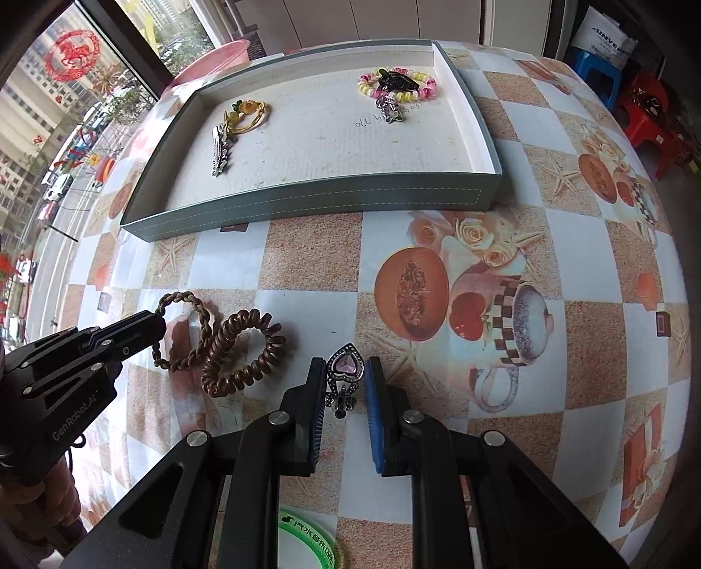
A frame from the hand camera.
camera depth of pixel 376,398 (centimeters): 9.2
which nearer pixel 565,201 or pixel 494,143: pixel 565,201
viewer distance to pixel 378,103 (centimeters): 17.8
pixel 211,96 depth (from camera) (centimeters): 23.6
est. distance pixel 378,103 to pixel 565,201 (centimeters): 16.5
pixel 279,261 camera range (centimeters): 16.6
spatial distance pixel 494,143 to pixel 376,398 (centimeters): 20.0
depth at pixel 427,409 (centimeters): 12.6
